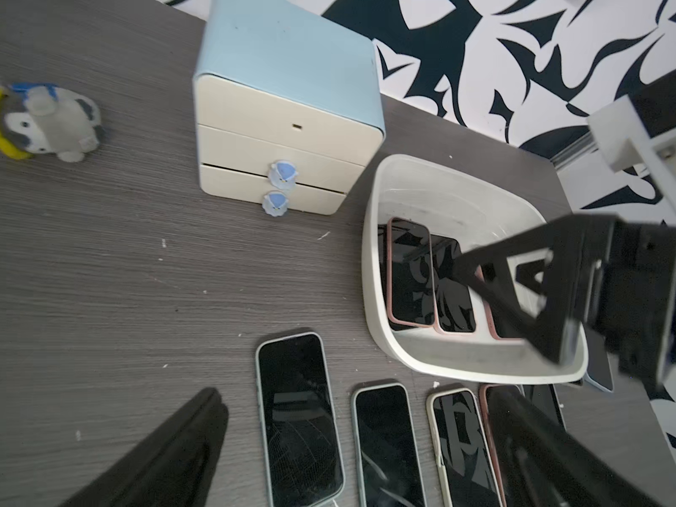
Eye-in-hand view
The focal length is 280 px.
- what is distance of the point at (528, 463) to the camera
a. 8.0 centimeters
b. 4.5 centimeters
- a
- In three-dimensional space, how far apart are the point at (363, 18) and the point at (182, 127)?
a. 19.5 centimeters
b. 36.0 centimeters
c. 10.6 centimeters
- b
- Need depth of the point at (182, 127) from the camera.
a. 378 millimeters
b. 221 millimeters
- a
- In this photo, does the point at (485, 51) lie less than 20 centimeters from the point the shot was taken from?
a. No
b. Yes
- a
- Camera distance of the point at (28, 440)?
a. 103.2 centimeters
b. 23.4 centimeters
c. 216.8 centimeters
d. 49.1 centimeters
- b
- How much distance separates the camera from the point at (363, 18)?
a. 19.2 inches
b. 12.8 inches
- a
